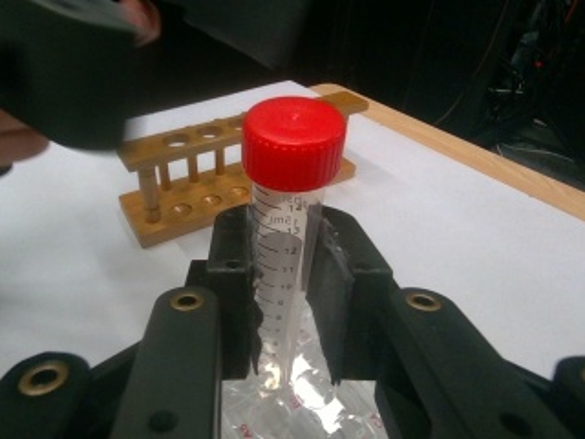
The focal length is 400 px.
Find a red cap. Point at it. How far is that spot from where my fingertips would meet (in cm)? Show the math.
Where the fingertips would meet: pixel (274, 242), depth ≈ 11.2 cm
Red cap: pixel (293, 125), depth ≈ 6.8 cm
Ahead = object depth − fingertip depth = 6.8 − 11.2 = -4.4 cm
Right of the fingertips ≈ 0.0 cm
Down from the fingertips ≈ -2.3 cm
Straight-line distance = √(ahead² + right² + down²) = √((-4.4)² + 0.0² + (-2.3)²) = 5.0 cm
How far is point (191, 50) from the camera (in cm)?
121.4
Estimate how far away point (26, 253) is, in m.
0.340
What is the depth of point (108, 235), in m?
0.359
